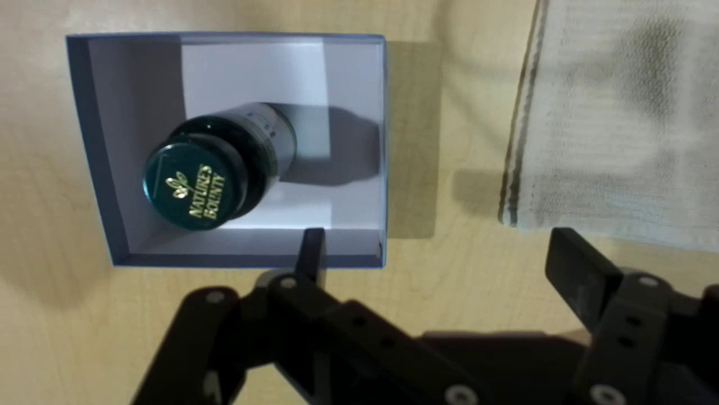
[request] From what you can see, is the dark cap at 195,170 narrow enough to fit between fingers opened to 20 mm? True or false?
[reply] false
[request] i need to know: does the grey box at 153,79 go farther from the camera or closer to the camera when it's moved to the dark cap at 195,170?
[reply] closer
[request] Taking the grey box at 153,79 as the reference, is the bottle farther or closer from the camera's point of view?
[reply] closer
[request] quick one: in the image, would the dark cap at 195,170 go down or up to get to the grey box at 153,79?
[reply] up
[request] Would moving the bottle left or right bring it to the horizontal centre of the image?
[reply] right
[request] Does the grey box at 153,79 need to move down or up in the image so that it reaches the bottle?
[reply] down
